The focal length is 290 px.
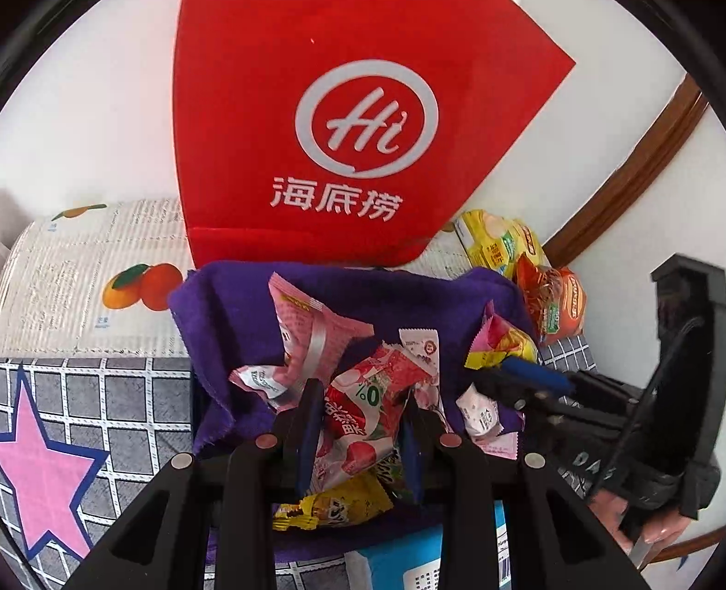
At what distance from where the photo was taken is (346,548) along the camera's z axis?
12.3 cm

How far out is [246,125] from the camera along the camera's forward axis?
12.9 centimetres

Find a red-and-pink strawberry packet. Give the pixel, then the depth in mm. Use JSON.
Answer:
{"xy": [361, 404], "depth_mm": 104}

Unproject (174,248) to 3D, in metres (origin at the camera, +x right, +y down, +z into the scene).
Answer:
(-0.180, -0.047, 0.227)

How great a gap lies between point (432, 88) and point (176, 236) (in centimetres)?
25.5

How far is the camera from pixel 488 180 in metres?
0.369

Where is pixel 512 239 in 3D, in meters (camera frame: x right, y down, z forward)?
(0.204, -0.079, 0.345)

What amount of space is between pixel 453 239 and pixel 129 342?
40.1 centimetres

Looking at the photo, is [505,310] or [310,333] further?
[505,310]

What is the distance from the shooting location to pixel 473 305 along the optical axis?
294mm

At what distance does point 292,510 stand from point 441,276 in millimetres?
290

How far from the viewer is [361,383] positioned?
11.2 centimetres

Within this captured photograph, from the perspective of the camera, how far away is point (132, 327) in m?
0.175

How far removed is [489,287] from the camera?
30.3cm

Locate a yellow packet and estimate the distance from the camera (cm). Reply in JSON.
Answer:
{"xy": [334, 502], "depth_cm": 12.1}

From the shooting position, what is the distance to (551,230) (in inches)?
21.15

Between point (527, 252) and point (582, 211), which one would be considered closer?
point (527, 252)

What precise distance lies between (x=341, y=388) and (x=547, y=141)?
0.438 metres

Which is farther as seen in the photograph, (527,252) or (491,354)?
(527,252)
